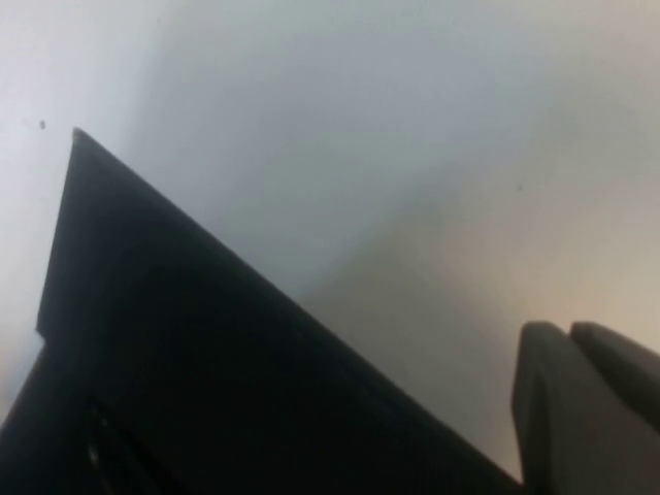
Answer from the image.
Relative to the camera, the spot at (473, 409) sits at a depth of 20.4 centimetres.
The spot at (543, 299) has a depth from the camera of 19.7 centimetres.
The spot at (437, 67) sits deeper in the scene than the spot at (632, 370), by 11.6 centimetres.
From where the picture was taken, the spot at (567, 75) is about 19.6 centimetres away.
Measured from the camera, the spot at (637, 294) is 18.6 centimetres away.
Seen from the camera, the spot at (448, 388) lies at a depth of 20.8 centimetres.
